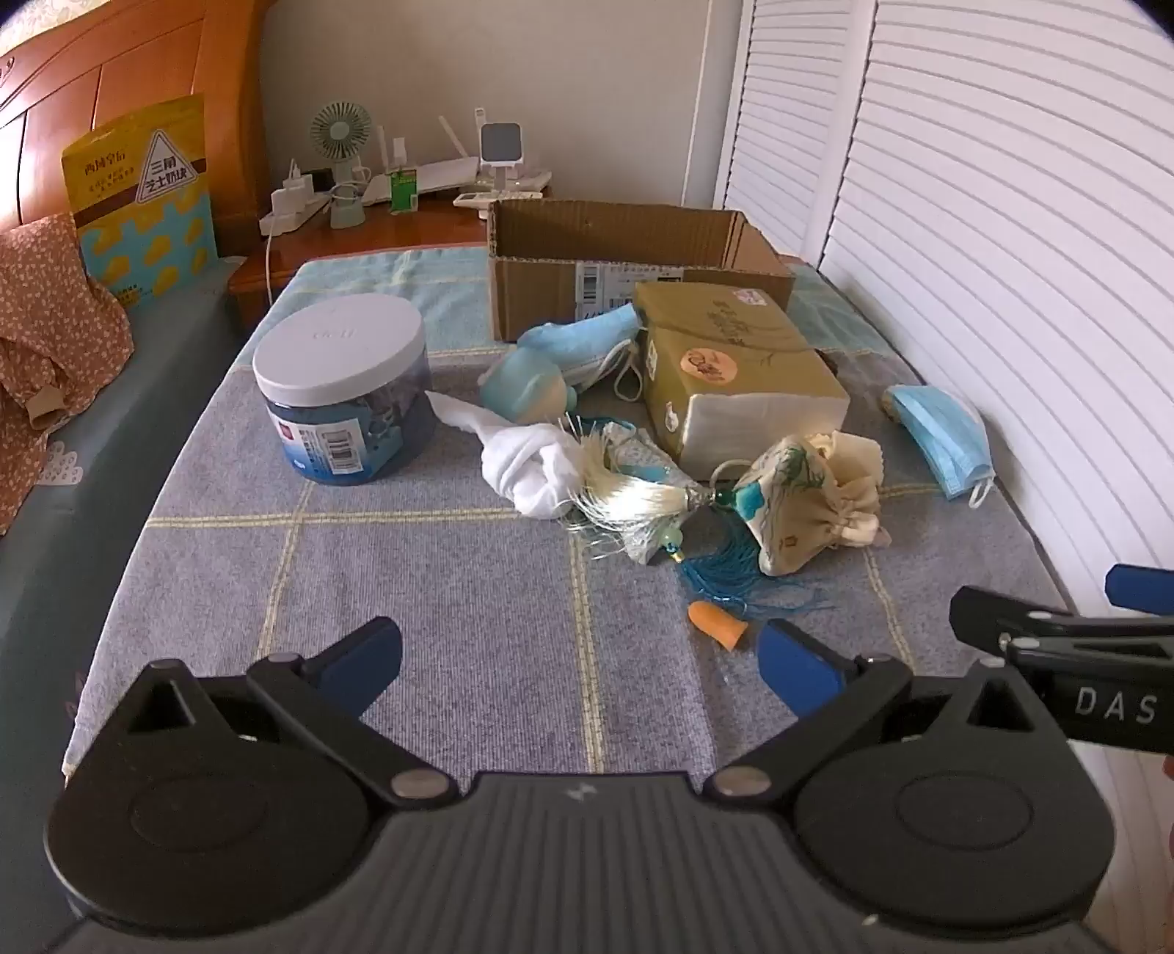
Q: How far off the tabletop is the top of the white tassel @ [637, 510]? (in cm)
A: 4 cm
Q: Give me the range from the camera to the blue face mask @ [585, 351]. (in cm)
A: 32 cm
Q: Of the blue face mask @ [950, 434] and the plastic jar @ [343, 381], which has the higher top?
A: The plastic jar
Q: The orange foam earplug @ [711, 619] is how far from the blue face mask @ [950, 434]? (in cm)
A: 21 cm
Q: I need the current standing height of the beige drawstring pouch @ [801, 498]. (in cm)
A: 6 cm
